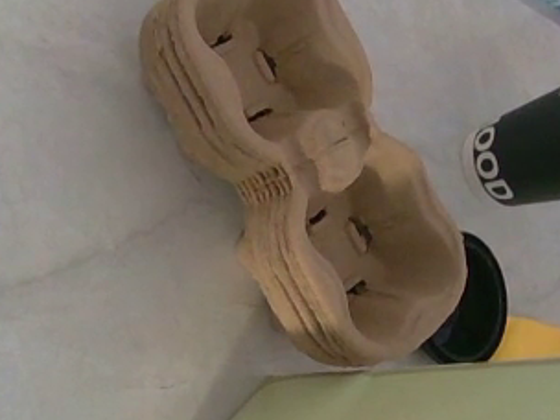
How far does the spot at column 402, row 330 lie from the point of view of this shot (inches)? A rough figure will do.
14
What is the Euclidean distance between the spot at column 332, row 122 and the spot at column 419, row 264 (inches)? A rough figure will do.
4
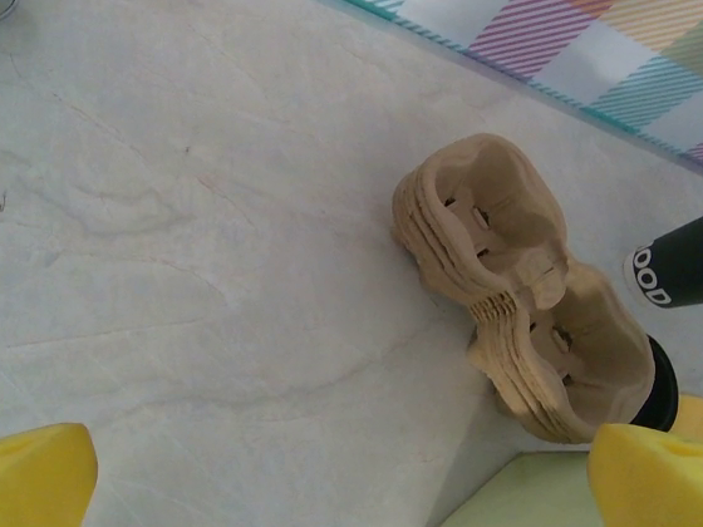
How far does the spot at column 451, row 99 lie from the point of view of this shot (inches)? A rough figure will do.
18
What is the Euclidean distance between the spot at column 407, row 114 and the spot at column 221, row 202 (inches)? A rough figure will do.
8
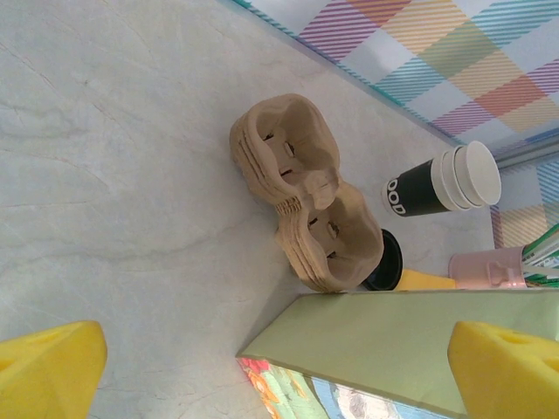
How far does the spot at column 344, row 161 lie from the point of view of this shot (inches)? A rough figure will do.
20
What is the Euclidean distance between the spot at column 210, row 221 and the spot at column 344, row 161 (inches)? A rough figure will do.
10
